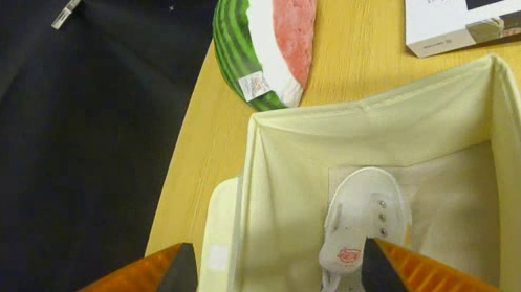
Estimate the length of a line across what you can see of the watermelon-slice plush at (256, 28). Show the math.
Actual size ~ 14.5 cm
Endpoints: (213, 25), (312, 34)
Size in pixels = sqrt((312 - 213)**2 + (34 - 25)**2) = 99 px
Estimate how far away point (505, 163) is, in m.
0.221
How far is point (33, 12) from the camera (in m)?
0.690
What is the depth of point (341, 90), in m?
0.472
